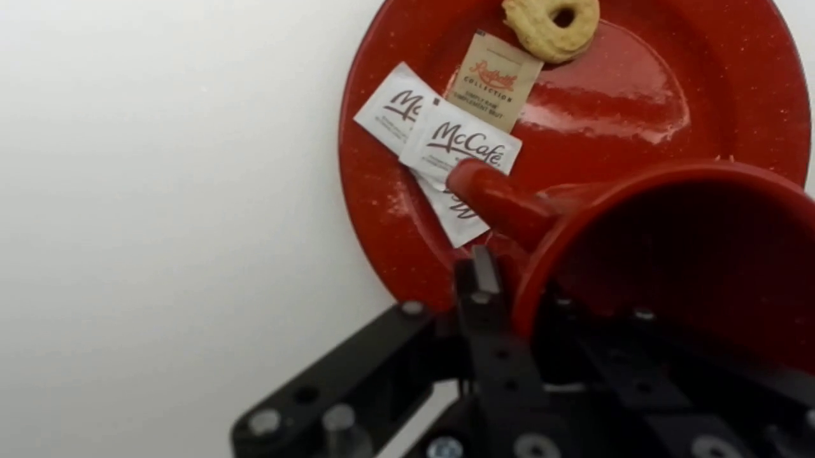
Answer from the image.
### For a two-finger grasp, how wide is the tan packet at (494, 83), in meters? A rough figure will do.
About 0.04 m

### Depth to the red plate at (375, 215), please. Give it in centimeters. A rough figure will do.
About 26 cm

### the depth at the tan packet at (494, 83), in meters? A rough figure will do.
About 0.27 m

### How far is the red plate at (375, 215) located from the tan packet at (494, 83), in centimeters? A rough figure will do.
About 10 cm

